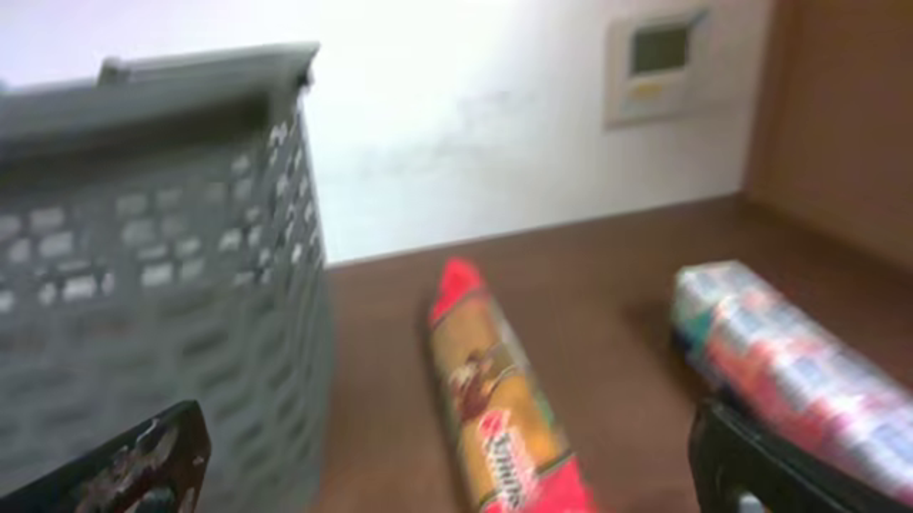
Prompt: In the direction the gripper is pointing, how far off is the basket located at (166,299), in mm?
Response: 101

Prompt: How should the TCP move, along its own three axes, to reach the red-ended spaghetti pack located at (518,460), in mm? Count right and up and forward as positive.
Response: (40, -161, 133)

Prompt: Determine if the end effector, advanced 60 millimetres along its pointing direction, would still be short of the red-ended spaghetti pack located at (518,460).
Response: Yep.

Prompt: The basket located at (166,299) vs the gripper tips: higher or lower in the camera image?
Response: Higher.

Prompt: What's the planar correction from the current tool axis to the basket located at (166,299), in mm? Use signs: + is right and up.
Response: (-125, -30)

